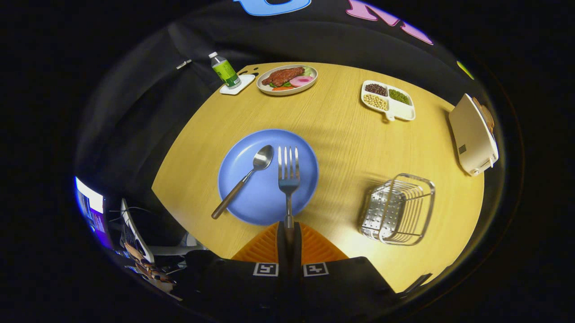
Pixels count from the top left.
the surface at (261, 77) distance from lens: 41.4 centimetres
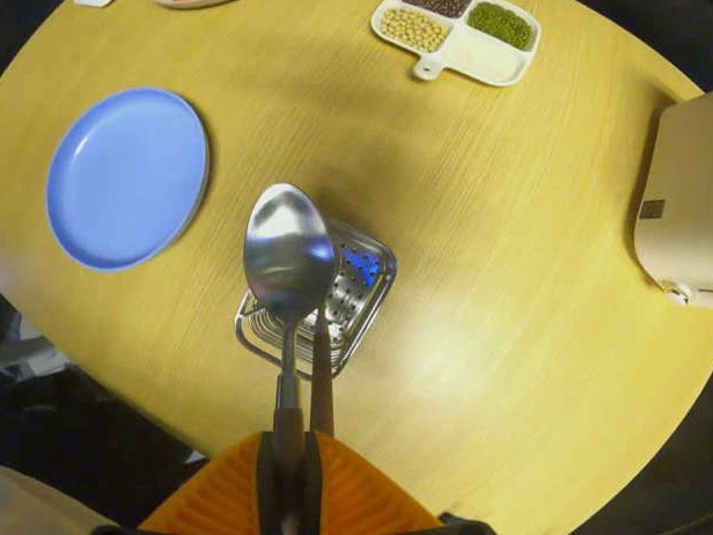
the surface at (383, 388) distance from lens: 31.3 centimetres
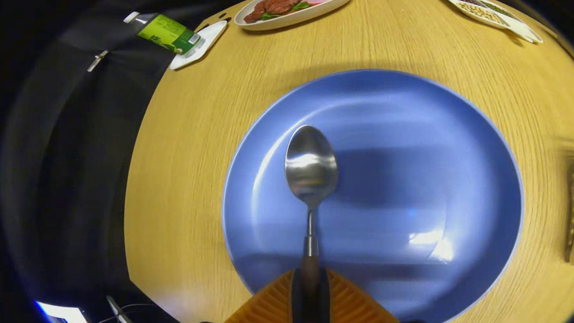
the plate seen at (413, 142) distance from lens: 12.5 centimetres
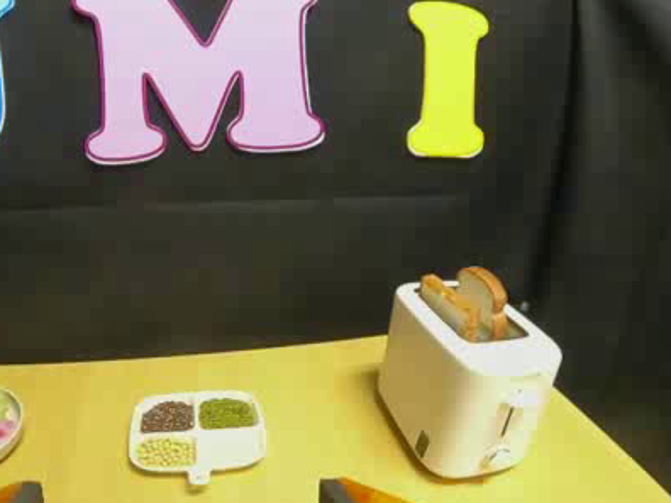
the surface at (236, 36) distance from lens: 69.9 centimetres
